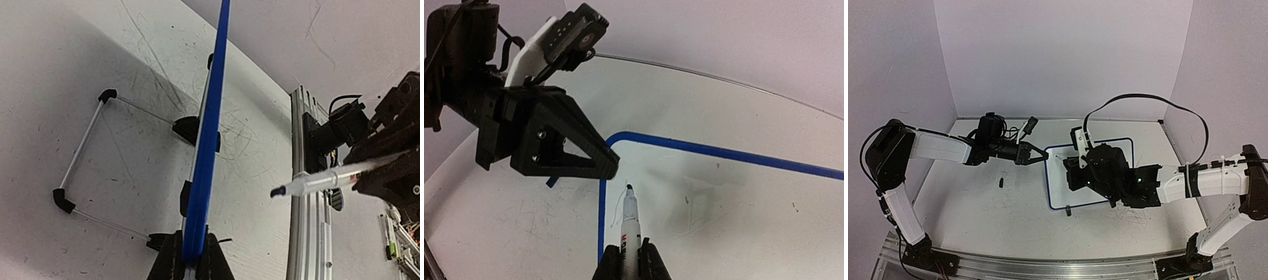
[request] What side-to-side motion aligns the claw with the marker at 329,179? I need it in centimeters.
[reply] Right by 6.2 cm.
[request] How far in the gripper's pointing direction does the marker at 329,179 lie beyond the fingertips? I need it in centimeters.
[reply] 2.4 cm.
